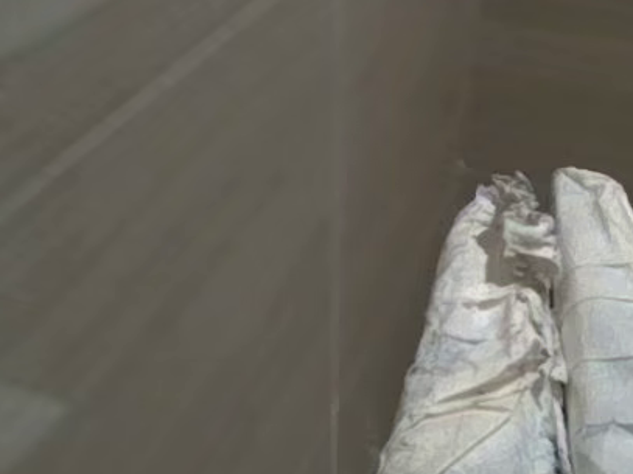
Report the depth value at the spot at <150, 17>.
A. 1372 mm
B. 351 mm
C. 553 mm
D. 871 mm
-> B. 351 mm
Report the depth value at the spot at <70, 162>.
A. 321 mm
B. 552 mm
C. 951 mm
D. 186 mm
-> A. 321 mm
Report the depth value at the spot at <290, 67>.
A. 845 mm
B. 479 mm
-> B. 479 mm
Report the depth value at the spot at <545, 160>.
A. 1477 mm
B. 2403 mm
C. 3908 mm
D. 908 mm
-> D. 908 mm
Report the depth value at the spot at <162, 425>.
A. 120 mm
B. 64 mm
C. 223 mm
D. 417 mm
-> D. 417 mm
